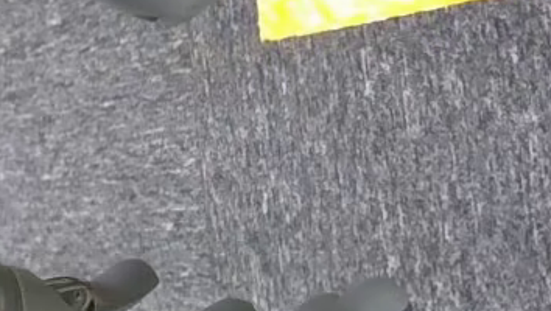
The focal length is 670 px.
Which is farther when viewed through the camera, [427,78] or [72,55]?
[72,55]

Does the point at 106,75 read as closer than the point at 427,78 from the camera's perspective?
No

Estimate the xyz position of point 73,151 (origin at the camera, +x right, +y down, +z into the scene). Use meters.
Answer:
(-0.302, -0.006, 0.984)

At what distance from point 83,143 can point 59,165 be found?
0.199 ft

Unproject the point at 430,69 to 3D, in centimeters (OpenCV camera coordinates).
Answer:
(15.7, -8.9, 70.0)

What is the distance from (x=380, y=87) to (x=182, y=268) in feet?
1.17

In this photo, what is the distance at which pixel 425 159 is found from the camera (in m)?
0.70

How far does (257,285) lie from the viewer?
32.19 inches

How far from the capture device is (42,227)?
1.03 meters

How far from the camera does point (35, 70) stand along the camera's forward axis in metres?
1.03

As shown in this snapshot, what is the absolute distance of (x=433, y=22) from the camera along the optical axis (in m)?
0.70

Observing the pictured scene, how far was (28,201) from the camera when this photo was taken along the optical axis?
1.04 m

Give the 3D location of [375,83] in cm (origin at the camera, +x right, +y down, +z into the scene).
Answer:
(10.7, -7.8, 73.1)

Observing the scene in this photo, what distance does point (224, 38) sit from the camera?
834 millimetres

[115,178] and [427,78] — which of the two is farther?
[115,178]

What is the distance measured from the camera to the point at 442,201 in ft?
2.29

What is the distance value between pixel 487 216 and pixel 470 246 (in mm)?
35

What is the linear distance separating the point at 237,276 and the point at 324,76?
0.882 ft

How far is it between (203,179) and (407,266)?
11.10 inches

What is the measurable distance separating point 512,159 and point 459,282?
0.13 m

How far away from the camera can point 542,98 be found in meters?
0.64
